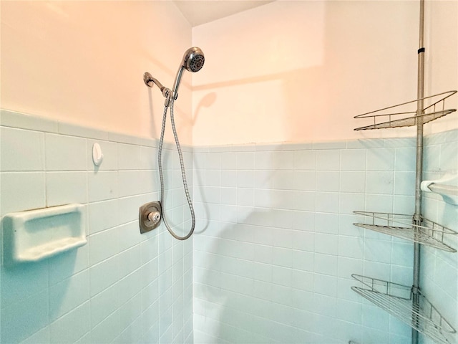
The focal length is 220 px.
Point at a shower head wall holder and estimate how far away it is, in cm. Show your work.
Location: (159, 84)
Edge pixels: (144, 73), (169, 98)
Apparent size = sqrt((169 - 144)^2 + (98 - 73)^2) = 35 px
Actual size ≈ 14.5 cm
Depth = focal length * actual size / apparent size = 220 * 14.5 / 35 = 91.1 cm
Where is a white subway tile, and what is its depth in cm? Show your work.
Location: (69, 294)
Edge pixels: (49, 314), (88, 274)
Apparent size = sqrt((88 - 49)^2 + (314 - 274)^2) = 56 px
Actual size ≈ 16.1 cm
Depth = focal length * actual size / apparent size = 220 * 16.1 / 56 = 63.3 cm
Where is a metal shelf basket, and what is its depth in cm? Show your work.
Location: (408, 228)
Edge pixels: (353, 212), (456, 250)
Apparent size = sqrt((456 - 353)^2 + (250 - 212)^2) = 110 px
Actual size ≈ 40.4 cm
Depth = focal length * actual size / apparent size = 220 * 40.4 / 110 = 80.8 cm
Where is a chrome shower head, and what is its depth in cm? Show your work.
Location: (189, 65)
Edge pixels: (172, 95), (200, 48)
Apparent size = sqrt((200 - 172)^2 + (95 - 48)^2) = 55 px
Actual size ≈ 21.1 cm
Depth = focal length * actual size / apparent size = 220 * 21.1 / 55 = 84.4 cm
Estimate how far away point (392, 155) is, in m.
0.862
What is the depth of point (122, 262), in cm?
77.9
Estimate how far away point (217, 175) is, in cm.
114.2
